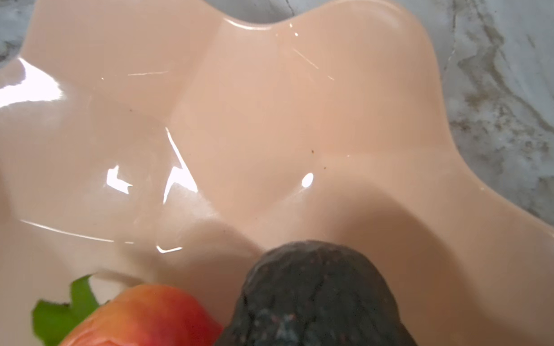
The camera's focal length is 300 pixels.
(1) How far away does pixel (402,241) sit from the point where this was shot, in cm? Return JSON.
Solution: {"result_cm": 11.1}
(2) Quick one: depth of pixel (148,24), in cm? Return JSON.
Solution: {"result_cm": 10.8}
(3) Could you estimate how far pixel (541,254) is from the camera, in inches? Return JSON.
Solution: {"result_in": 3.1}
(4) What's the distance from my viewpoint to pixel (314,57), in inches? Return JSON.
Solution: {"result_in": 4.0}
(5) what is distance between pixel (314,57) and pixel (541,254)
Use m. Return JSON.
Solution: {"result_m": 0.090}
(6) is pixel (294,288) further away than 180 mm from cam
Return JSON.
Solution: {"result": false}
